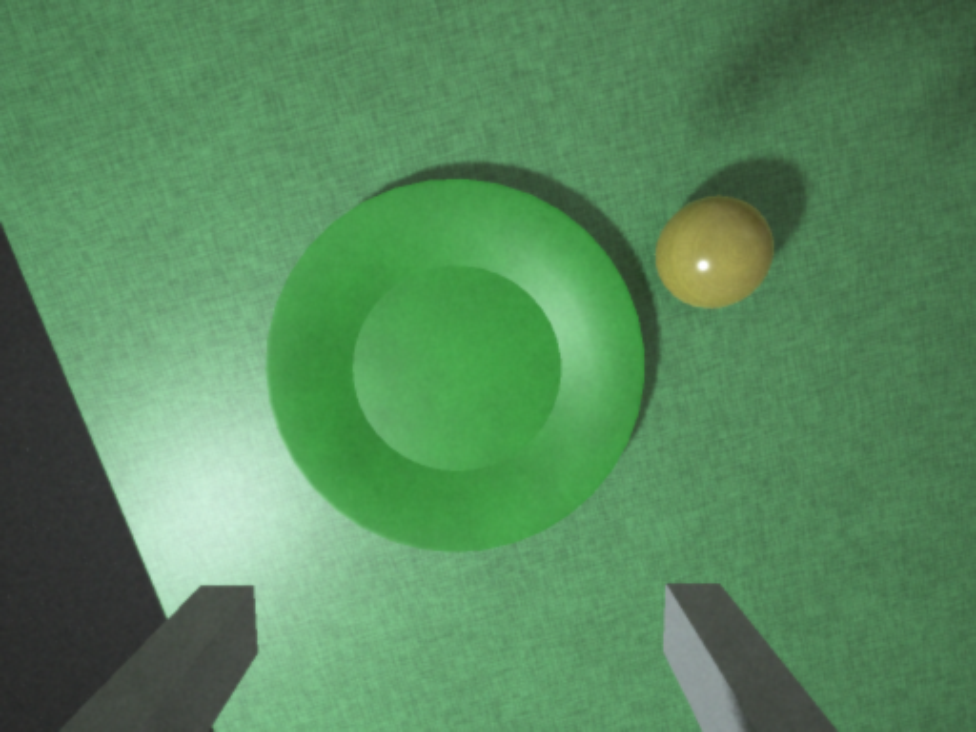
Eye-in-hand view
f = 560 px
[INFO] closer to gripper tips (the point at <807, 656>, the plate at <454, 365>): plate
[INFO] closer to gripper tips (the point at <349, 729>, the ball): ball
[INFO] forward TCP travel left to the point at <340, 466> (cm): 24.0
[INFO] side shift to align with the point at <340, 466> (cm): 9.1 left
